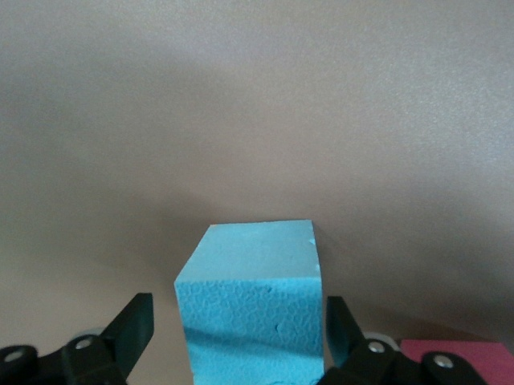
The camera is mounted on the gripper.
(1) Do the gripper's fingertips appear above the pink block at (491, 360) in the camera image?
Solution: yes
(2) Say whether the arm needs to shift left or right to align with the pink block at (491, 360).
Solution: right
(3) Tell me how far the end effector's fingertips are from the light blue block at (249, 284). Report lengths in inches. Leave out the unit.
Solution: 2.1
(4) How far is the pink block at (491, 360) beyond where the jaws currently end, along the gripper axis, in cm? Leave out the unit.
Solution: 1.1
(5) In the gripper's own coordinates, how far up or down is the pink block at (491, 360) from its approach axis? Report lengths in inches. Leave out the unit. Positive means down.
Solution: 1.3
